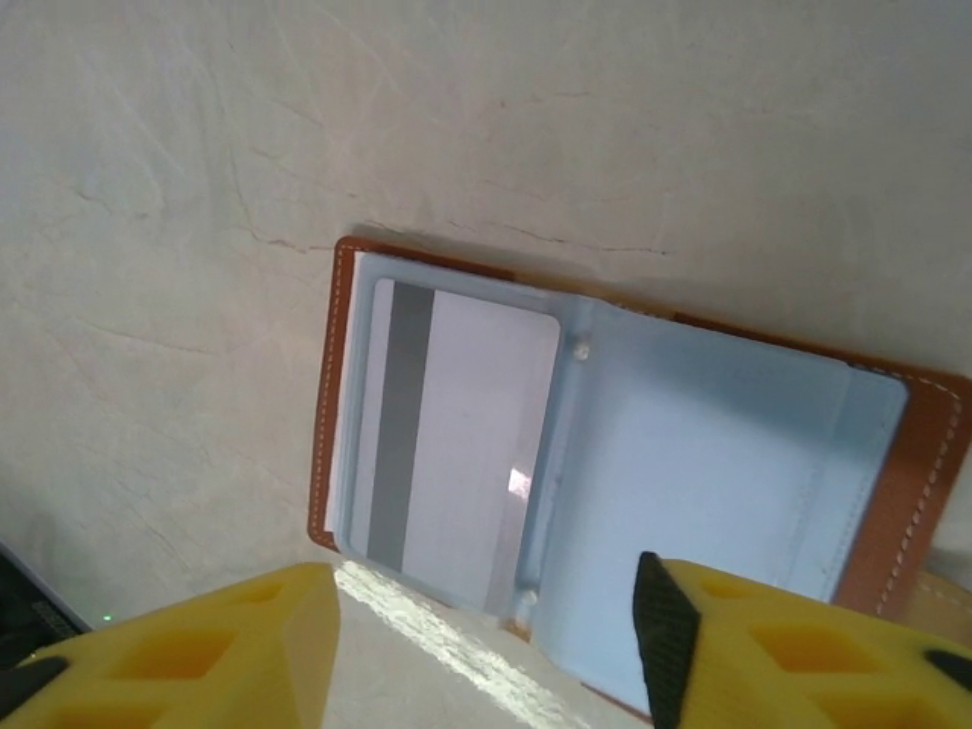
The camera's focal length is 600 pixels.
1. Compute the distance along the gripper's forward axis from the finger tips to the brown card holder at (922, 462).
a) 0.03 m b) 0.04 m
a) 0.03 m
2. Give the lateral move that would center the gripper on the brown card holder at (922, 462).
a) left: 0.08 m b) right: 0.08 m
b) right: 0.08 m
